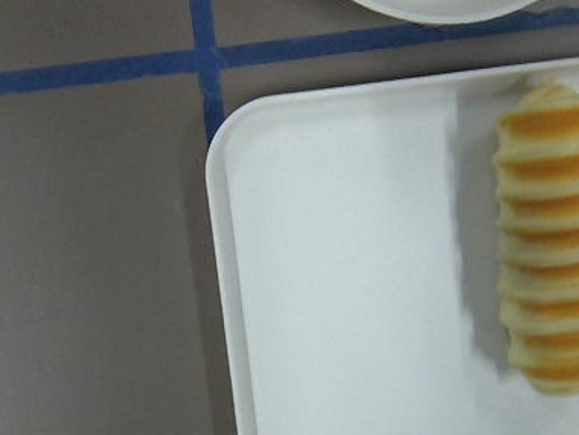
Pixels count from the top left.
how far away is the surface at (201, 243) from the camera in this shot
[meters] Approx. 0.347 meters.
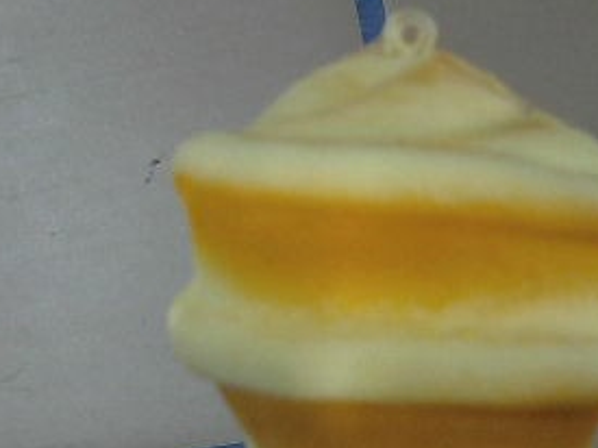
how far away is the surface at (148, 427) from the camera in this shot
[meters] Approx. 0.435 meters.
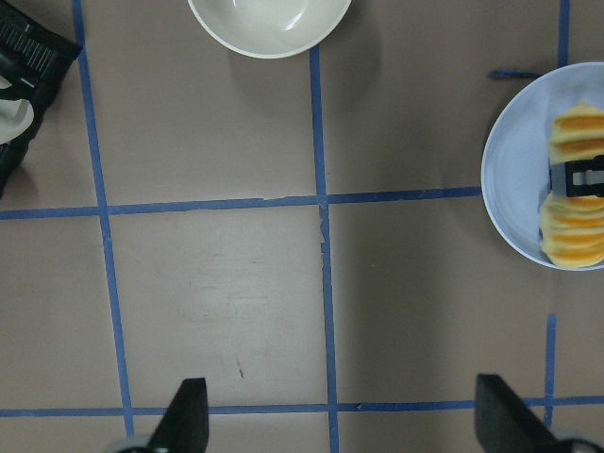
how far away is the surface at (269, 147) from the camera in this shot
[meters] Approx. 0.459 meters.
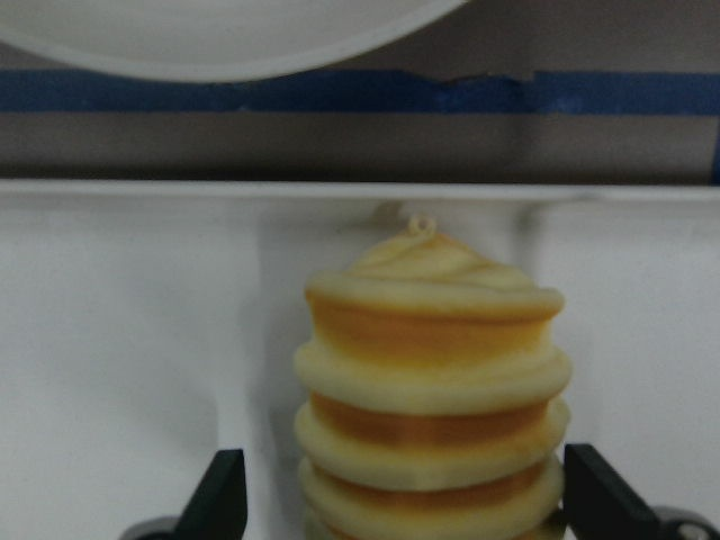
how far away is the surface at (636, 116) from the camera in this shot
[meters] Approx. 0.127 meters.
